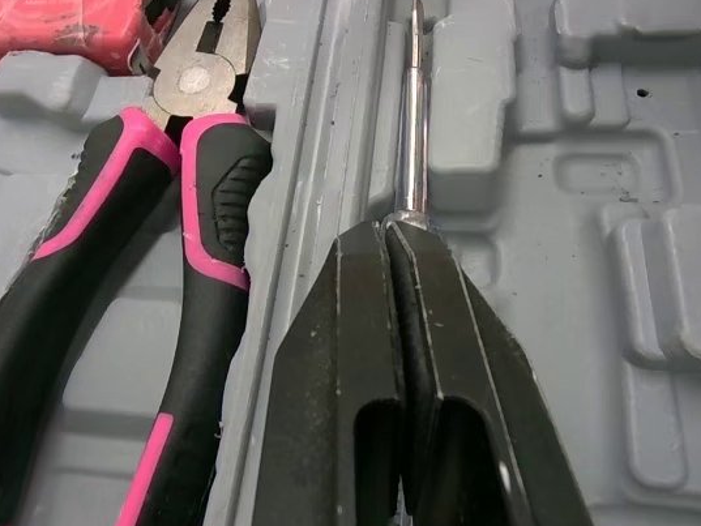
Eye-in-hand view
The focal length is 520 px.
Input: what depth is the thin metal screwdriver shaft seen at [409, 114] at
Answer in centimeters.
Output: 11.9 cm
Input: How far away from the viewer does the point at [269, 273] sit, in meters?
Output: 0.106 m
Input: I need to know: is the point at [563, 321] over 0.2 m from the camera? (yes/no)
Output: no
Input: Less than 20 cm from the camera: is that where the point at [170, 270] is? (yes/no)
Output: yes
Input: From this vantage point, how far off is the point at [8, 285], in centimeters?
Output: 12.0 cm
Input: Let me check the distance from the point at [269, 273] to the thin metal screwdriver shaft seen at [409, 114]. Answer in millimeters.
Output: 49 mm
